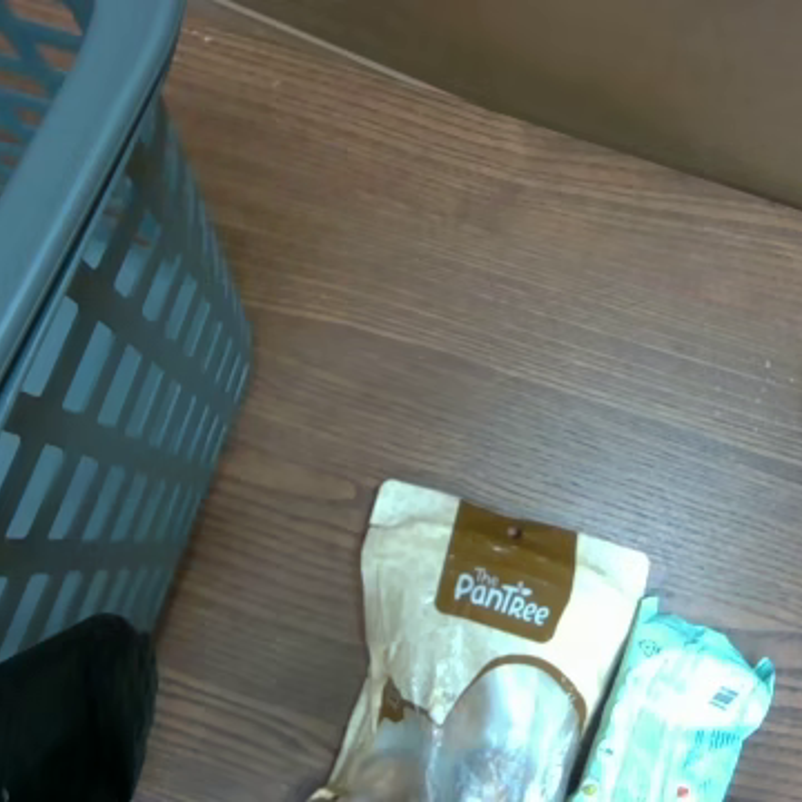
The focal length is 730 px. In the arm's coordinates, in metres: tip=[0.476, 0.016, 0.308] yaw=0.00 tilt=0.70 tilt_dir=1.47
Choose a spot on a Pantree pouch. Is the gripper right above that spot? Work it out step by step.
Pantree pouch: pixel (502, 593)
Going straight down, the gripper lands at: (441, 602)
Gap right in the image ≈ 0.031 m
Gap up in the image ≈ 0.004 m
Image right, in the arm's axes = (cos(yaw), sin(yaw)) = (cos(0.00), sin(0.00)) = (1.000, 0.000)
Image up, in the arm's axes = (-sin(yaw), cos(yaw)) = (0.000, 1.000)
Move = gap right × image right + gap up × image up = 0.031 × (1.000, 0.000) + 0.004 × (0.000, 1.000) = (0.031, 0.004) m
New position = tip + move = (0.476, 0.016) + (0.031, 0.004) = (0.507, 0.020) m
Length of the move = √(0.031² + 0.004²) = 0.031 m
Lined up (within 0.02 m)? 0.031 ≥ 0.02, so no
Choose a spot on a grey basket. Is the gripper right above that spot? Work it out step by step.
Grey basket: pixel (12, 324)
Going straight down, the gripper lands at: (441, 602)
Gap right in the image ≈ -0.095 m
Gap up in the image ≈ 0.060 m
Image right, in the arm's axes = (cos(yaw), sin(yaw)) = (cos(0.00), sin(0.00)) = (1.000, 0.000)
Image up, in the arm's axes = (-sin(yaw), cos(yaw)) = (0.000, 1.000)
Move = gap right × image right + gap up × image up = -0.095 × (1.000, 0.000) + 0.060 × (0.000, 1.000) = (-0.095, 0.060) m
New position = tip + move = (0.476, 0.016) + (-0.095, 0.060) = (0.381, 0.076) m
Length of the move = √((-0.095)² + 0.060²) = 0.112 m
Lined up (within 0.02 m)? 0.112 ≥ 0.02, so no
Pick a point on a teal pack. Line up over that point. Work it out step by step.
Teal pack: pixel (691, 698)
Going straight down, the gripper lands at: (441, 602)
Gap right in the image ≈ 0.131 m
Gap up in the image ≈ -0.048 m
Image right, in the arm's axes = (cos(yaw), sin(yaw)) = (cos(0.00), sin(0.00)) = (1.000, 0.000)
Image up, in the arm's axes = (-sin(yaw), cos(yaw)) = (0.000, 1.000)
Move = gap right × image right + gap up × image up = 0.131 × (1.000, 0.000) + (-0.048) × (0.000, 1.000) = (0.131, -0.048) m
New position = tip + move = (0.476, 0.016) + (0.131, -0.048) = (0.607, -0.032) m
Length of the move = √(0.131² + (-0.048)²) = 0.140 m
Already lined up (within 0.02 m)? 0.140 ≥ 0.02, so no
